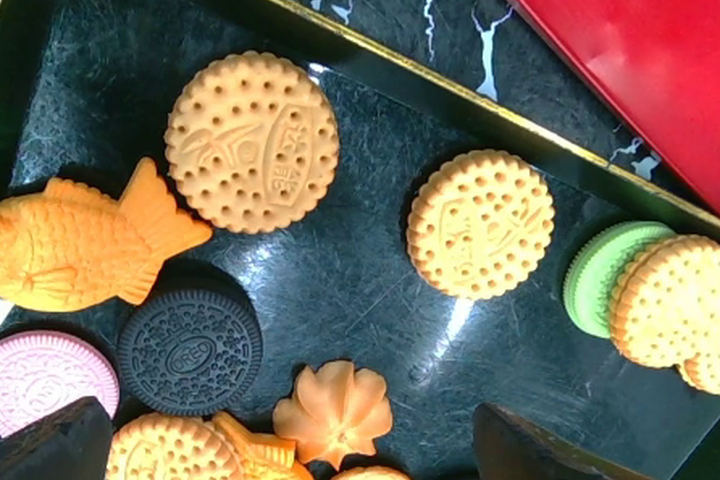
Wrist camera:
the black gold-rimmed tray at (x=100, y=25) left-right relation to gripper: left
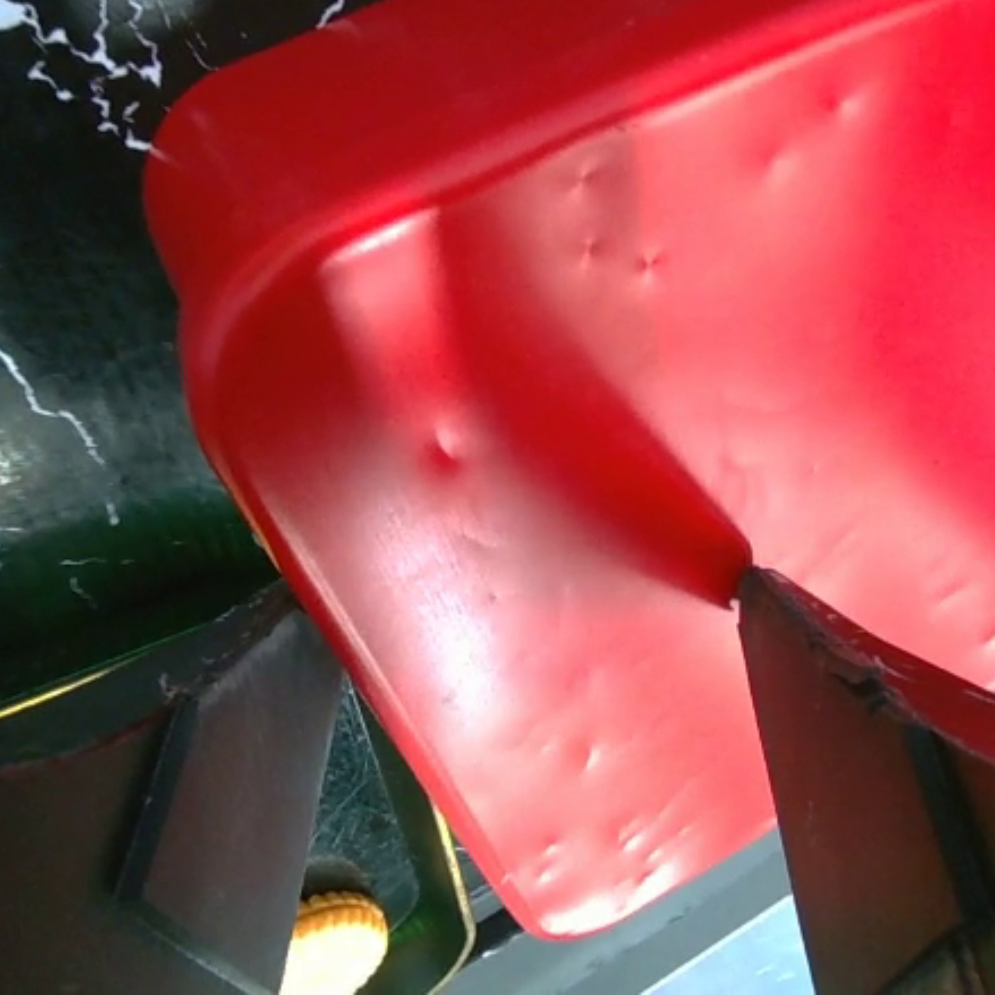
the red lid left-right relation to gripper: right
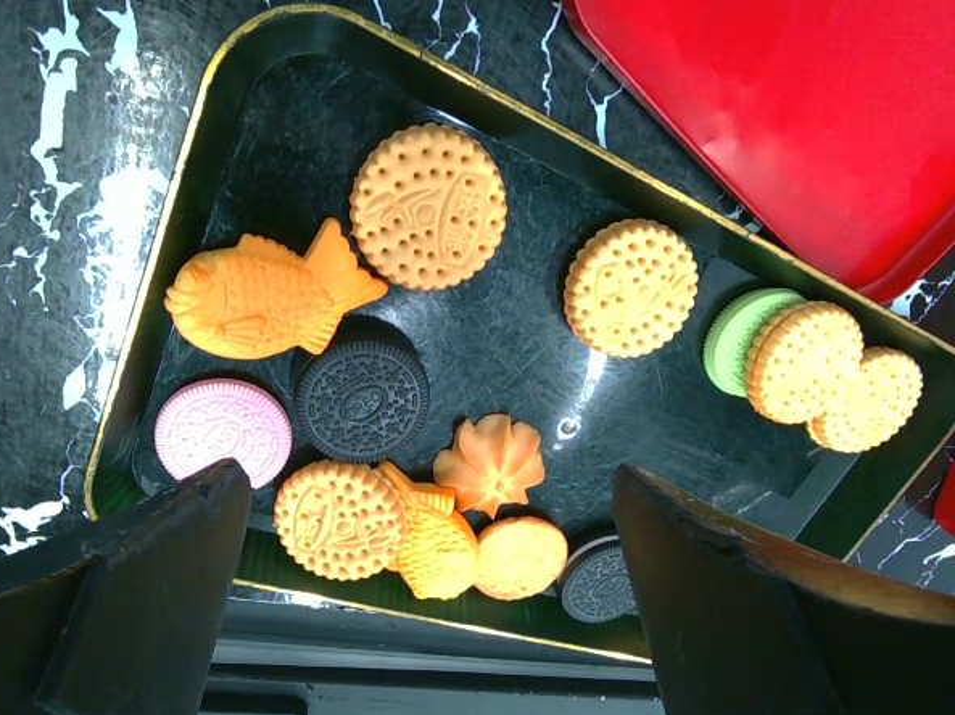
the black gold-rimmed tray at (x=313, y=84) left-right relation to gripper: left
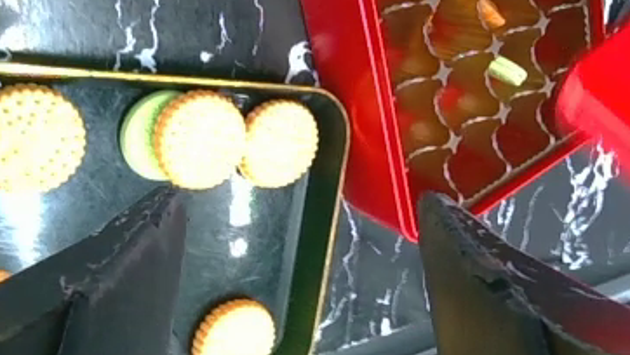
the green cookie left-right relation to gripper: left
